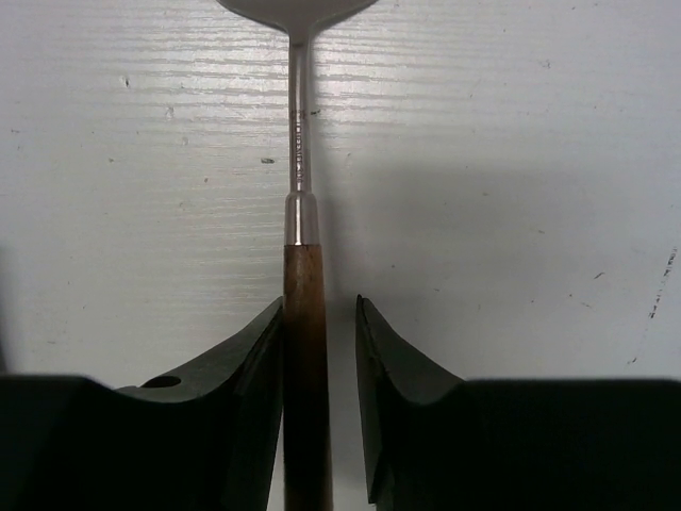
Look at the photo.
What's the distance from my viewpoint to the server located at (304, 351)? about 0.124 meters
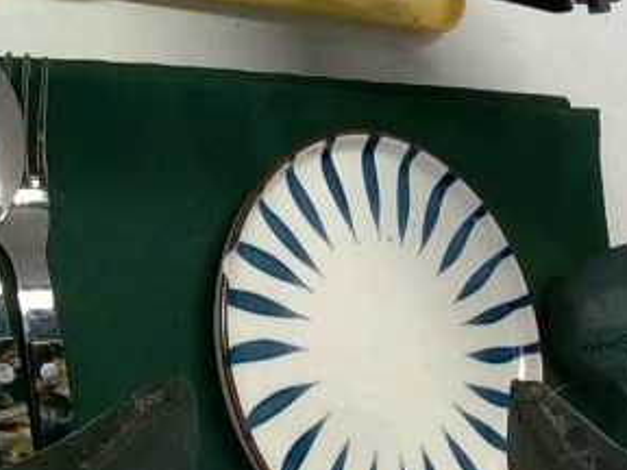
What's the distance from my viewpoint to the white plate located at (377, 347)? about 0.398 meters
